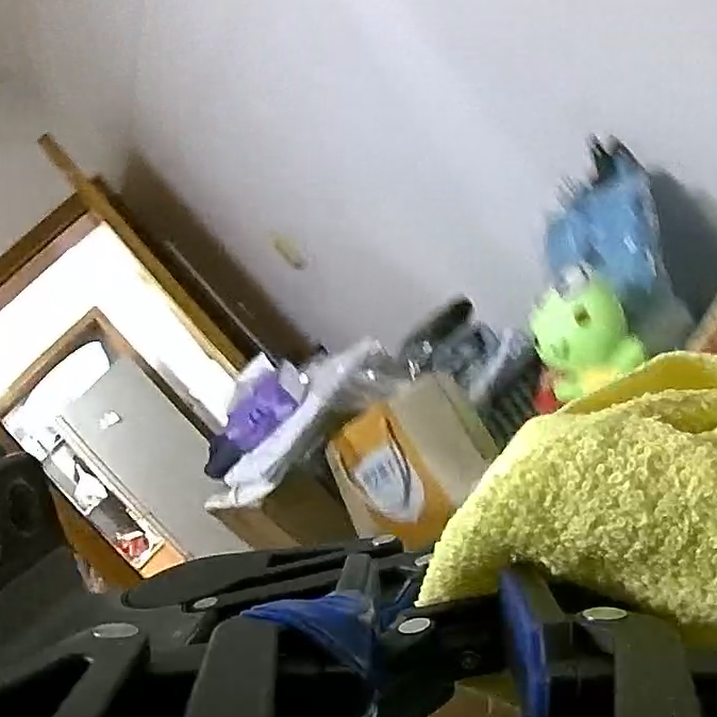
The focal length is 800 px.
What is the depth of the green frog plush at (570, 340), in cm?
89.4
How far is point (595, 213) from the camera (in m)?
0.930
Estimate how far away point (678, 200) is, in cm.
92.3
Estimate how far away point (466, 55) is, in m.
0.979
